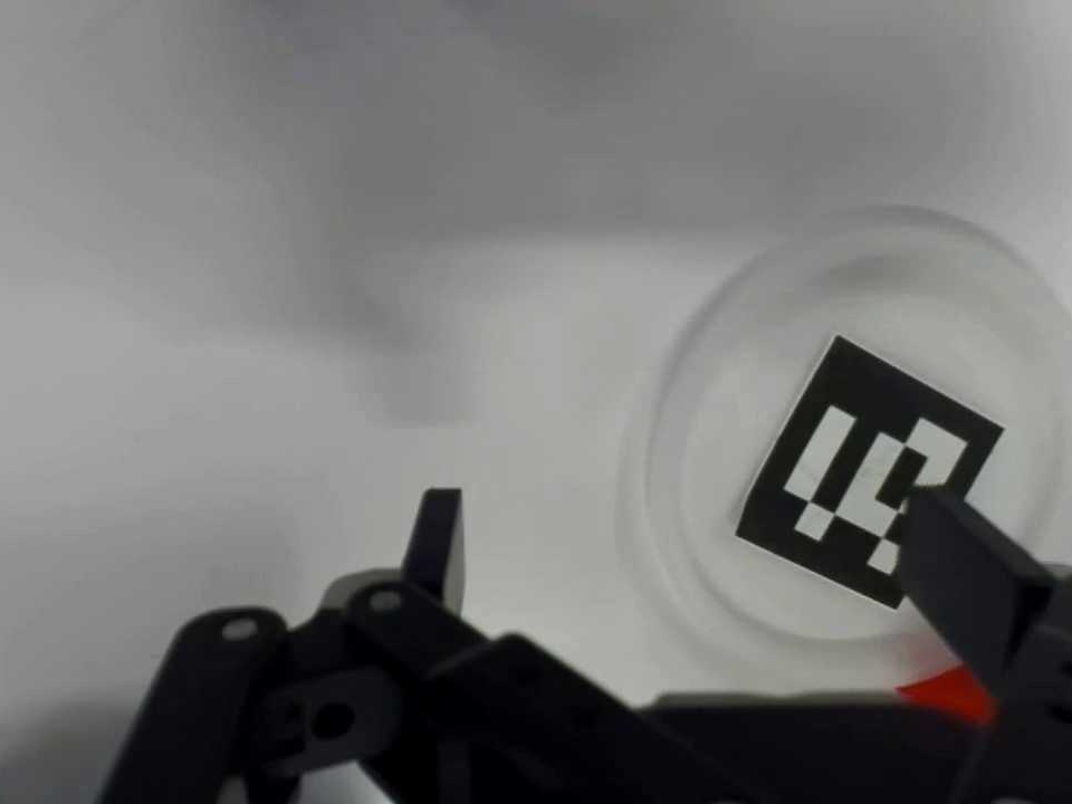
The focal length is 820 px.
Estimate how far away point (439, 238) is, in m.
0.18
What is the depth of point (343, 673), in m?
0.11
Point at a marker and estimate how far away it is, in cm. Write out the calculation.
Location: (855, 470)
Edge pixels: (812, 572), (920, 381)
Span in pixels = √((920 − 812)² + (572 − 381)²) = 219 px
Real span ≈ 5.6 cm
Distance = focal length × real span ÷ span in pixels = 820 × 5.6 ÷ 219 = 21.0 cm
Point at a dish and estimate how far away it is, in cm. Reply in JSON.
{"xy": [738, 380], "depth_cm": 19.9}
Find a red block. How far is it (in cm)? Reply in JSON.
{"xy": [953, 691], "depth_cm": 21.7}
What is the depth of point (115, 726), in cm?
19.5
